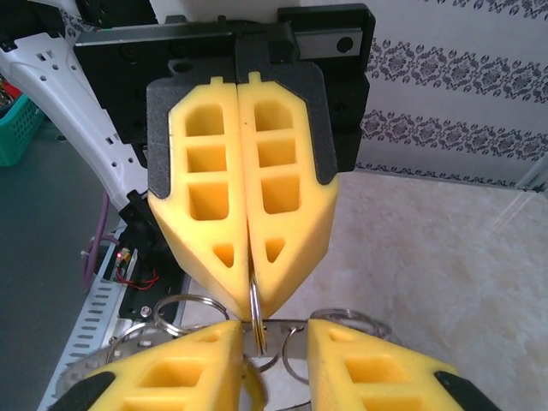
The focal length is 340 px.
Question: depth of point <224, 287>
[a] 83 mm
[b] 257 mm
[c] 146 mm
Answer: a

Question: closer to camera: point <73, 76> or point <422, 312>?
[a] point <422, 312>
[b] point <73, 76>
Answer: b

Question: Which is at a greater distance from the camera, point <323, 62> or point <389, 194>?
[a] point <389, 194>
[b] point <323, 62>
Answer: a

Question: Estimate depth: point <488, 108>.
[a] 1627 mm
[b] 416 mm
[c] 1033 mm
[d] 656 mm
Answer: d

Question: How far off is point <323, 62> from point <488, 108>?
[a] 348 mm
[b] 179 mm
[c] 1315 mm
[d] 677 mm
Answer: d

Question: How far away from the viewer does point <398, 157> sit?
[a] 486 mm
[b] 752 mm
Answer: b

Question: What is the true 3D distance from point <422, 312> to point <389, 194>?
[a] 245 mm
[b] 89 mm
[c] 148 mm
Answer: a

